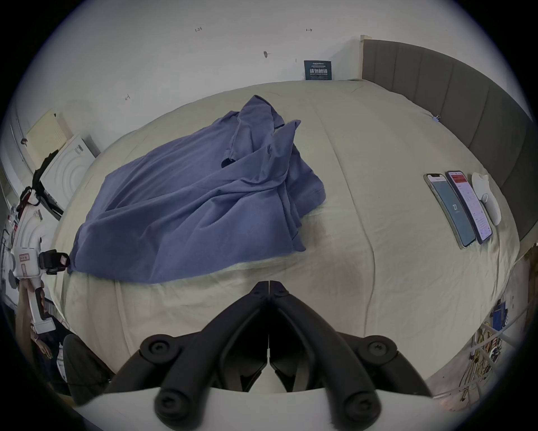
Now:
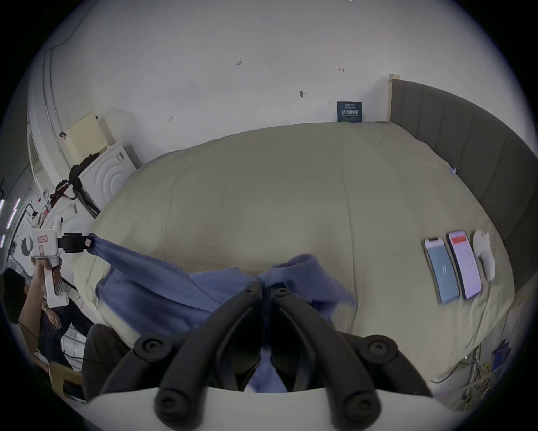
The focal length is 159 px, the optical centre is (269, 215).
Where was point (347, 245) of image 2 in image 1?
[339, 179]
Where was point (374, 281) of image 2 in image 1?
[387, 222]
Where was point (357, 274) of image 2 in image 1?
[361, 213]
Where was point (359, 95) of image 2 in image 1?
[328, 54]
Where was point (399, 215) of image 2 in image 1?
[393, 148]
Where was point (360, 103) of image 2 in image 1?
[329, 63]
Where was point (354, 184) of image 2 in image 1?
[332, 120]
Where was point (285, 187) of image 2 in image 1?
hidden
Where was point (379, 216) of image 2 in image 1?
[370, 148]
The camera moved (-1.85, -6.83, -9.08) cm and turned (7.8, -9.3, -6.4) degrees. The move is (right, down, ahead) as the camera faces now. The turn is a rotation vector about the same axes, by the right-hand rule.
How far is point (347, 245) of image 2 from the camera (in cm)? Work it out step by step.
In image 1: (339, 179)
Lens distortion: too large to triangulate
Estimated depth ≈ 27.9 cm
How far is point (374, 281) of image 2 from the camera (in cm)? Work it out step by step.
In image 1: (387, 222)
Lens distortion: too large to triangulate
Estimated depth ≈ 22.0 cm
